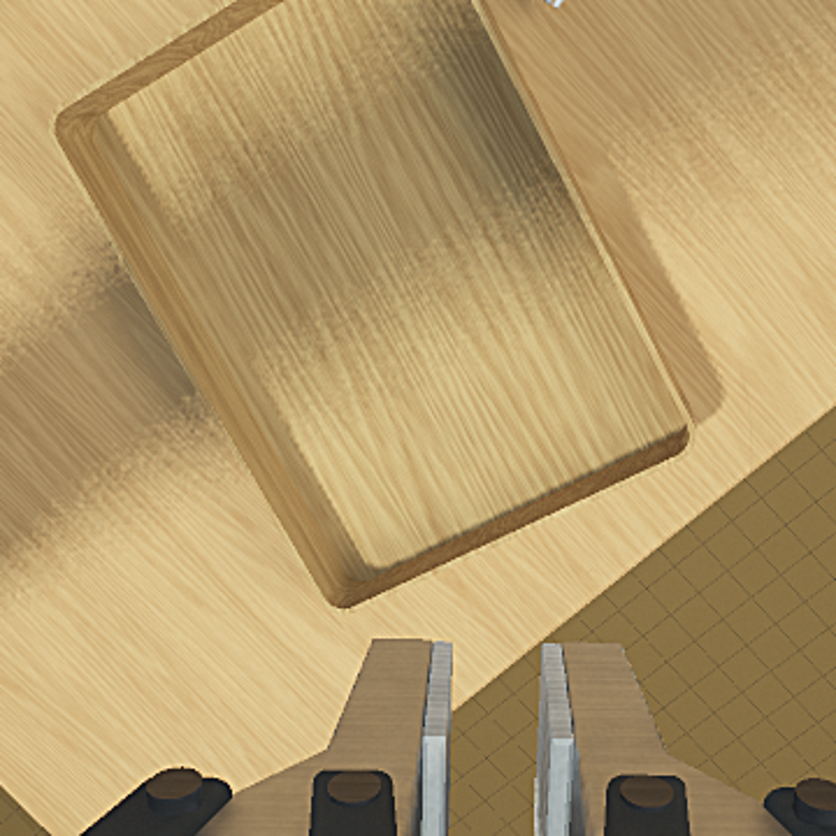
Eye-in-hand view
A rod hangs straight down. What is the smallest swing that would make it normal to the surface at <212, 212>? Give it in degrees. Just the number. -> 0
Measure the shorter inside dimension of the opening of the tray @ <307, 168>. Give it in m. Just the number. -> 0.183
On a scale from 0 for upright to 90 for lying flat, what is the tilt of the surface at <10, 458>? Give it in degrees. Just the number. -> 90
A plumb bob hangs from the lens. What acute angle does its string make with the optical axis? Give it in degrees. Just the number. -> 18
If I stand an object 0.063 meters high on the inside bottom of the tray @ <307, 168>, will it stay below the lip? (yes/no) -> no
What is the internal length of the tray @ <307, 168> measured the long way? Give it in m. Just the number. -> 0.250
